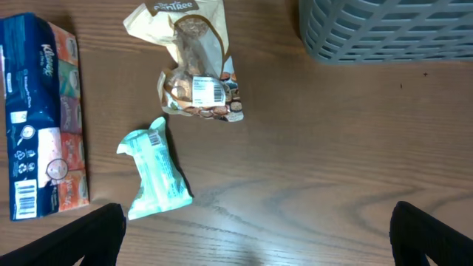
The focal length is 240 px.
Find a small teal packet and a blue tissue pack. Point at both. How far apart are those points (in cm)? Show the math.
Small teal packet: at (157, 171), depth ≈ 31.7 cm
Blue tissue pack: at (41, 119), depth ≈ 30.3 cm
Difference in the image plane ≈ 16.0 cm
Depth difference = 31.7 − 30.3 = 1.4 cm
Total distance = √(difference in the image plane² + depth difference²) = √(16.0² + 1.4²) = 16.1 cm
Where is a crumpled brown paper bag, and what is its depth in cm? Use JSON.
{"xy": [196, 70], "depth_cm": 32.5}
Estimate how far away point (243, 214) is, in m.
0.34
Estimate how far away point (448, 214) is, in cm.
32.7
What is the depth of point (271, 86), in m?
0.36
